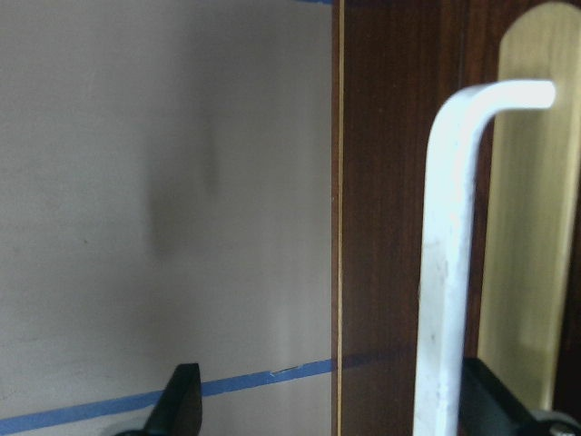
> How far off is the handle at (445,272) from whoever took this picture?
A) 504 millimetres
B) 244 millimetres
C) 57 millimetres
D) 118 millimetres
D
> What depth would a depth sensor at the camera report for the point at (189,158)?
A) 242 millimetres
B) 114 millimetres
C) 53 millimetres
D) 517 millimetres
A
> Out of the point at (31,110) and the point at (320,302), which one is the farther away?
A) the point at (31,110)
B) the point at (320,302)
B
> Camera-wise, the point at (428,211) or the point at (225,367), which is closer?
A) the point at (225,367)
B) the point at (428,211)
B
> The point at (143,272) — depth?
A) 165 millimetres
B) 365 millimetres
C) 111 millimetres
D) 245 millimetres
D
